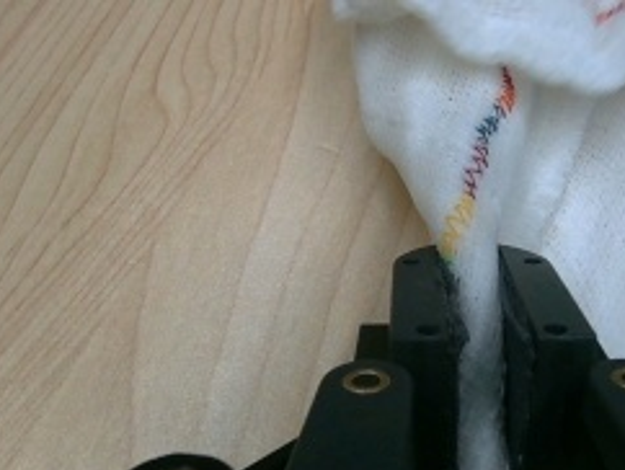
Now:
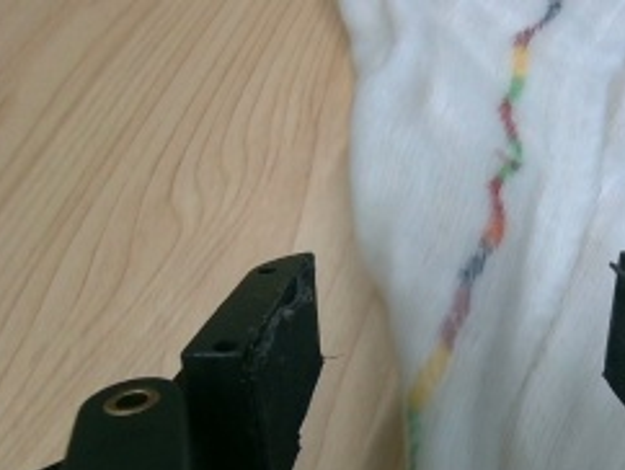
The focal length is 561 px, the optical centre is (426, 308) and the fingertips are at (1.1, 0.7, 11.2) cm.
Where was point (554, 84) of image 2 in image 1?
out of view
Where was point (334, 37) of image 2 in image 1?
out of view
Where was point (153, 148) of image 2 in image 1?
[134, 42]
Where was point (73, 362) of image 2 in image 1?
[54, 254]
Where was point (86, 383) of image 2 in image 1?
[70, 274]
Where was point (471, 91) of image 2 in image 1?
out of view
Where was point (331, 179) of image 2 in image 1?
[327, 74]
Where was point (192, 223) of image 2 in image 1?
[179, 116]
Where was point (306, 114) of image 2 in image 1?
[297, 11]
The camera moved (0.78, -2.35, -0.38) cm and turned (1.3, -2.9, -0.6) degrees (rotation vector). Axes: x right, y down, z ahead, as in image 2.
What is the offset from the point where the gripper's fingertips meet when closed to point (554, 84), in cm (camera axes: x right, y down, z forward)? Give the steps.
Match in image 1: out of view, so can't triangulate
Estimated depth ≈ 16.0 cm
Right of the camera = (x - centre x) × depth / focal length = (554 - 426) × 16.0 / 561 = 3.7 cm
Down from the camera = (y - centre y) × depth / focal length = (84 - 308) × 16.0 / 561 = -6.4 cm
Offset = (right, down, depth) - fingertips = (3.7, -6.4, 16.0) - (1.1, 0.7, 11.2) = (2.6, -7.1, 4.8) cm
Between the fingers? no
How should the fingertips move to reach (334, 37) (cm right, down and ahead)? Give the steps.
Match in image 1: out of view, so can't triangulate
Estimated depth ≈ 17.5 cm
Right of the camera = (x - centre x) × depth / focal length = (334 - 426) × 17.5 / 561 = -2.9 cm
Down from the camera = (y - centre y) × depth / focal length = (37 - 308) × 17.5 / 561 = -8.5 cm
Offset = (right, down, depth) - fingertips = (-2.9, -8.5, 17.5) - (1.1, 0.7, 11.2) = (-4.0, -9.2, 6.3) cm
Between the fingers? no
